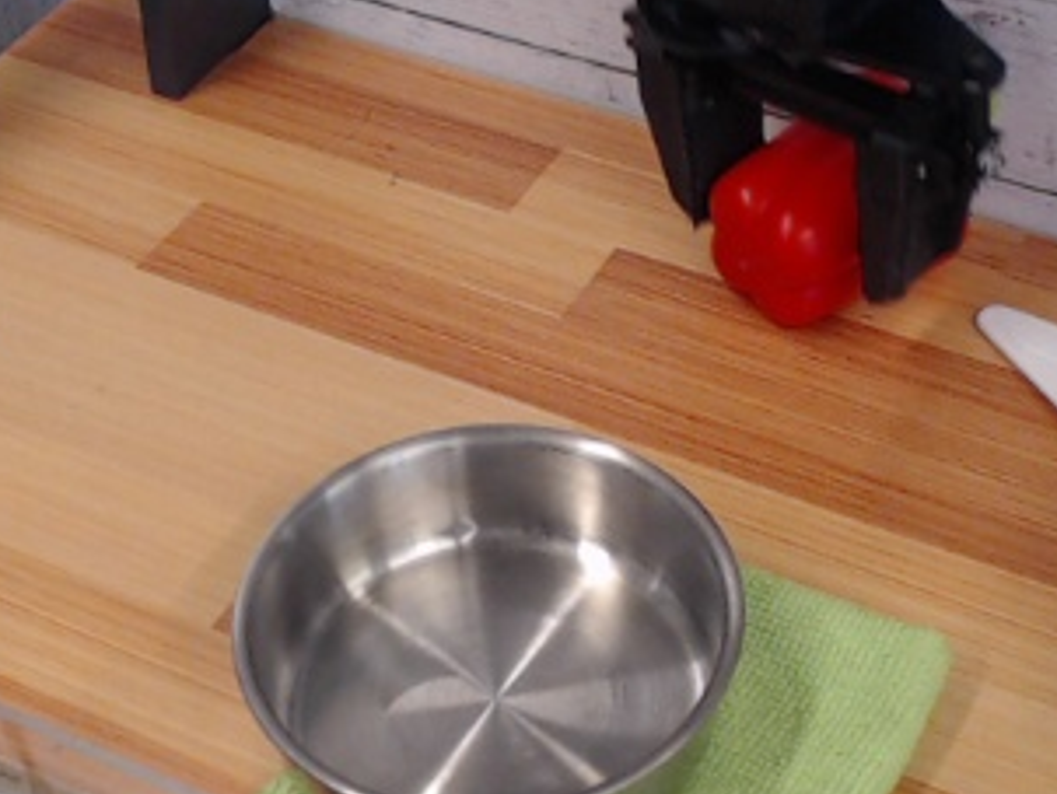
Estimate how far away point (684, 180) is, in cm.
51.3
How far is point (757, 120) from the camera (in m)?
0.52
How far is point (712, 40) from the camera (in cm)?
48.9
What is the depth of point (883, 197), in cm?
46.3
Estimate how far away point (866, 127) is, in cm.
46.8
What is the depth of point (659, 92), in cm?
49.6
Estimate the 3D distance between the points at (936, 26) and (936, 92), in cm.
1.4
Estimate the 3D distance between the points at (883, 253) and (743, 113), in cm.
6.1
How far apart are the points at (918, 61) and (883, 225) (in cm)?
4.1
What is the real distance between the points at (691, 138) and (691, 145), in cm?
0.2
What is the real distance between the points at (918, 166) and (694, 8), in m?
0.07
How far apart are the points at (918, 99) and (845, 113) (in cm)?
2.3
